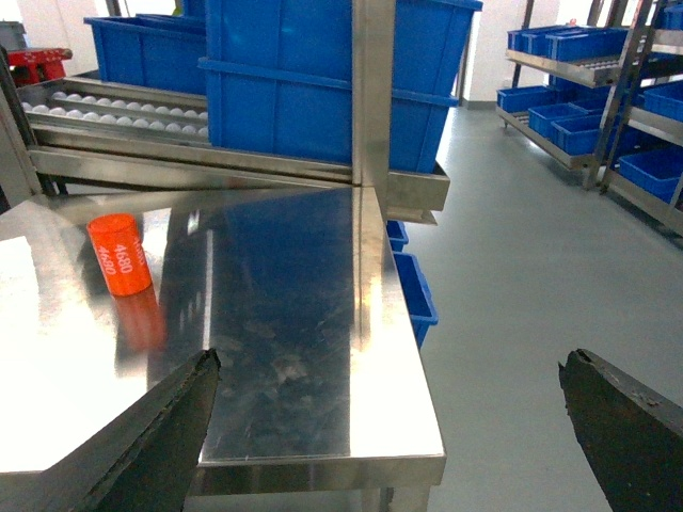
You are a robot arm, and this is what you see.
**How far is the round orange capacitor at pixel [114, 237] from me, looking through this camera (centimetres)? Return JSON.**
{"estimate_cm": 44.6}

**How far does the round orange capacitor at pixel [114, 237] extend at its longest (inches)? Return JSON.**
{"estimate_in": 3.6}

